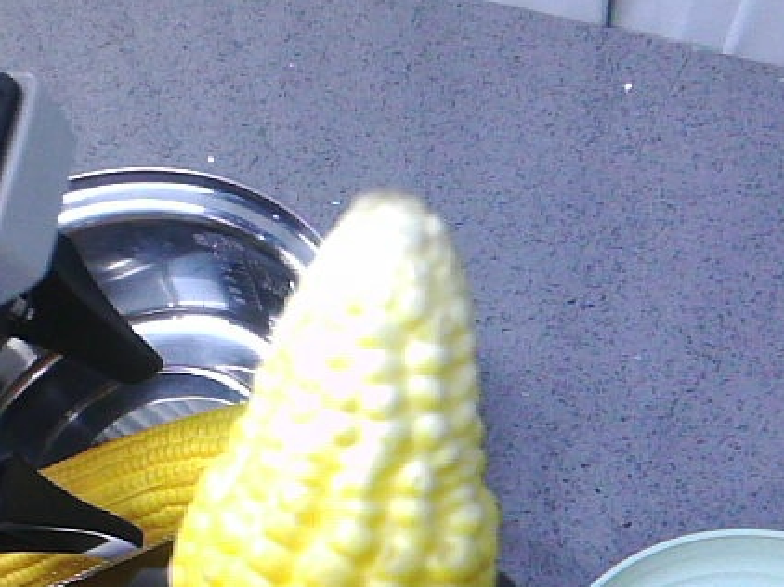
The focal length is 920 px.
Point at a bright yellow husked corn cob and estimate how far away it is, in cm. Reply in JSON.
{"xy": [339, 541], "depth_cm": 9.5}
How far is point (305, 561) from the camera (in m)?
0.095
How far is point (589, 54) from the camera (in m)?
0.594
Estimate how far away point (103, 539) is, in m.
0.333
